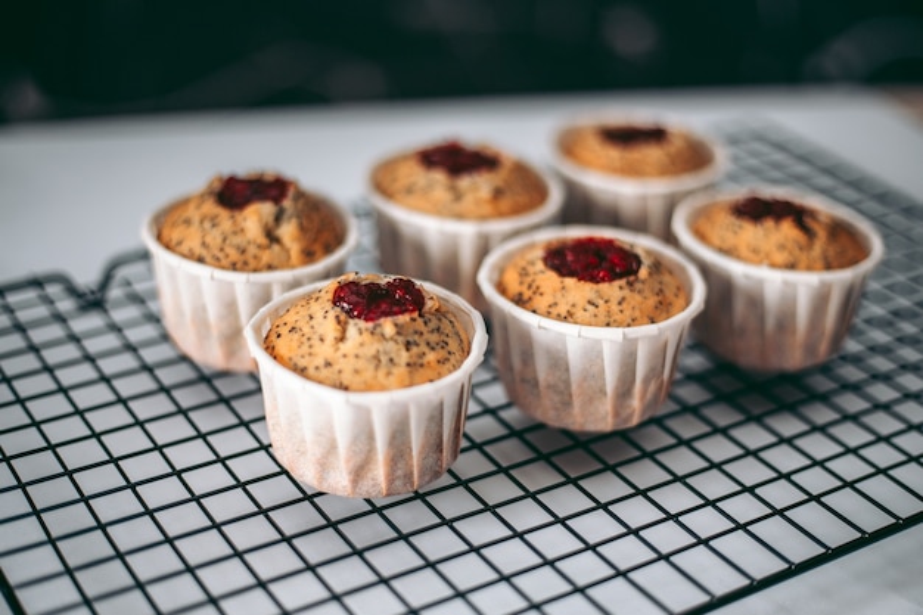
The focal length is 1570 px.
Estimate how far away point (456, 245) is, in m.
0.555
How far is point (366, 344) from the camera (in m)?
0.450
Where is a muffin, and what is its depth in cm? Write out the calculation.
Position in the image: (366, 382)
Edges: (269, 421), (484, 332)
Apparent span = sqrt((484 - 269)^2 + (421 - 332)^2) = 233 px
True span: about 6.7 cm
Depth = focal length * true span / apparent span = 1570 * 6.7 / 233 = 45.1 cm
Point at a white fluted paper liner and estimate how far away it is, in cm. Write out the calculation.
Position in the image: (369, 418)
Edges: (266, 415), (463, 421)
Apparent span = sqrt((463 - 266)^2 + (421 - 415)^2) = 197 px
True span: about 5.7 cm
Depth = focal length * true span / apparent span = 1570 * 5.7 / 197 = 45.4 cm
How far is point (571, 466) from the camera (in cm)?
49.5
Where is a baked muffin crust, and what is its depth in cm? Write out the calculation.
Position in the image: (367, 341)
Edges: (266, 336), (469, 347)
Apparent span = sqrt((469 - 266)^2 + (347 - 336)^2) = 203 px
True span: about 5.9 cm
Depth = focal length * true span / apparent span = 1570 * 5.9 / 203 = 45.6 cm
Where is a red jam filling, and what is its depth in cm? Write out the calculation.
Position in the image: (593, 260)
Edges: (544, 257), (640, 263)
Apparent span = sqrt((640 - 544)^2 + (263 - 257)^2) = 96 px
True span: about 3.0 cm
Depth = focal length * true span / apparent span = 1570 * 3.0 / 96 = 49.1 cm
